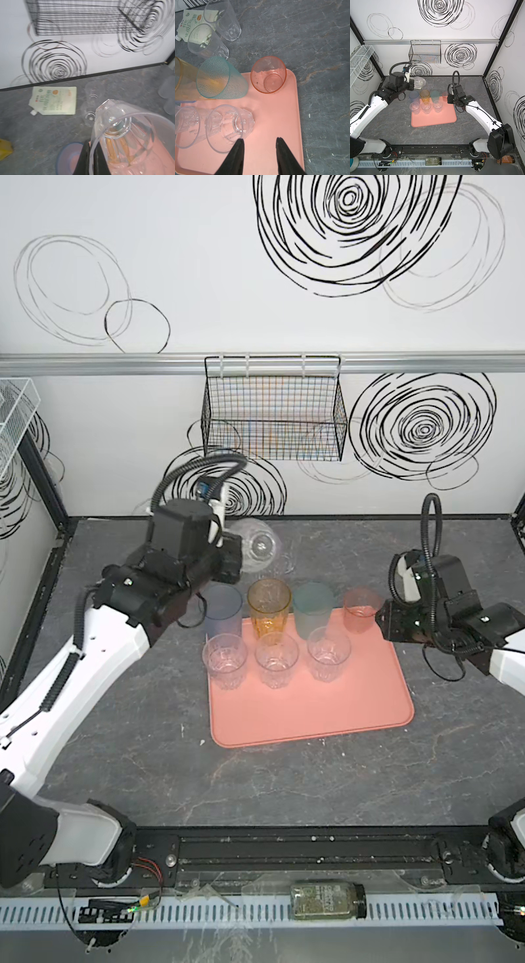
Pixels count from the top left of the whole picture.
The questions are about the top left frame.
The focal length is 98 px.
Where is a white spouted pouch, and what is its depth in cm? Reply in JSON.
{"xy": [54, 100], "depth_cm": 45.2}
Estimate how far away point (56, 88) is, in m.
0.49
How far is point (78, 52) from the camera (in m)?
0.49
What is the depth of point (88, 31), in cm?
42.8
